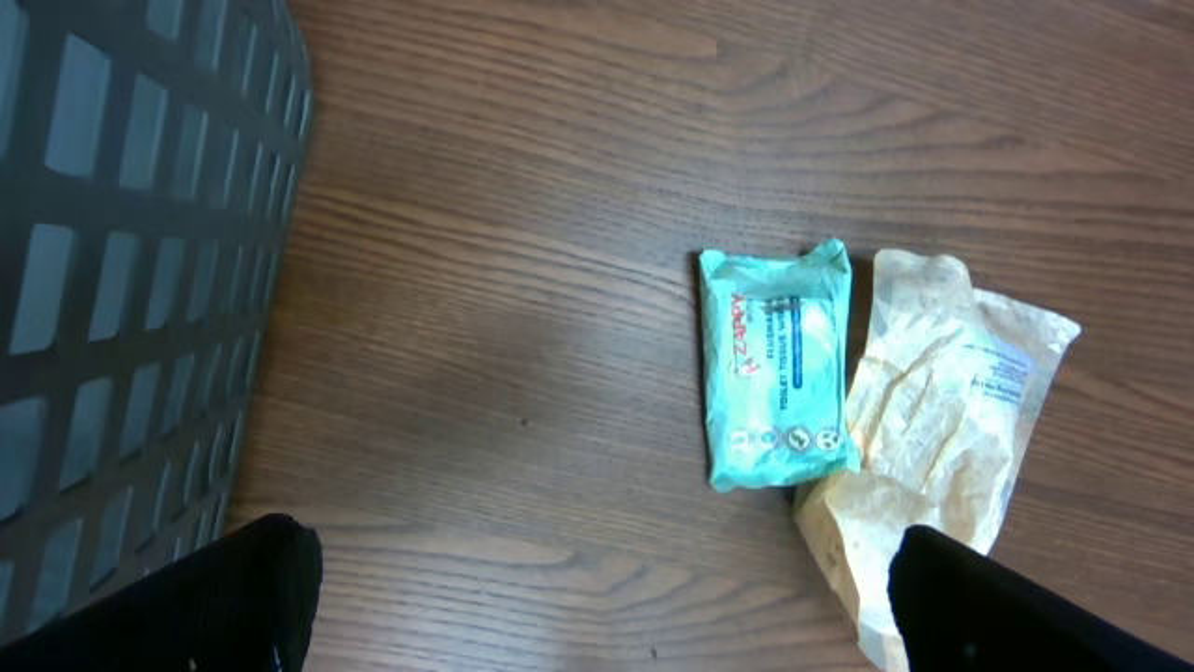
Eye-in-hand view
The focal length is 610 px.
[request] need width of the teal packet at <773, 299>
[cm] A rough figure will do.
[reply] around 7 centimeters
